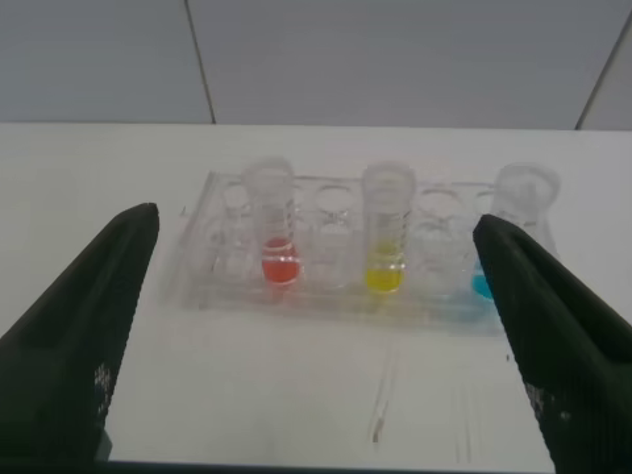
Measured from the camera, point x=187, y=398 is 284 millimeters away.
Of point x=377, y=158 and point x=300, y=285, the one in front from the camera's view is point x=300, y=285.
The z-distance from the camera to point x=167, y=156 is 467 millimeters.
